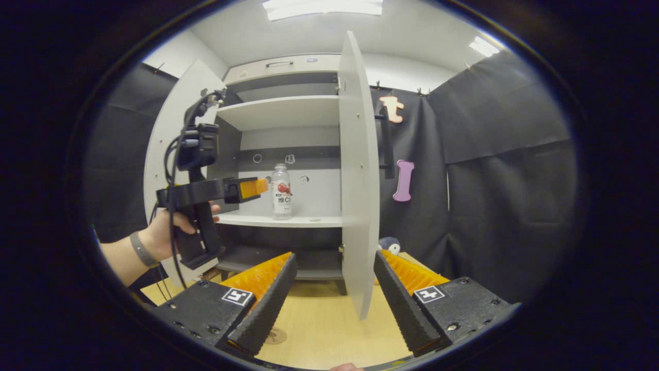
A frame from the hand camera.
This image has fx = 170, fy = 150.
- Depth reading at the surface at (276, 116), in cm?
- 59.4cm
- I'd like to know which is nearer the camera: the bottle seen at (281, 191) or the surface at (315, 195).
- the bottle seen at (281, 191)
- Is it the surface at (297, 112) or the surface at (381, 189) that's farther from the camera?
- the surface at (381, 189)
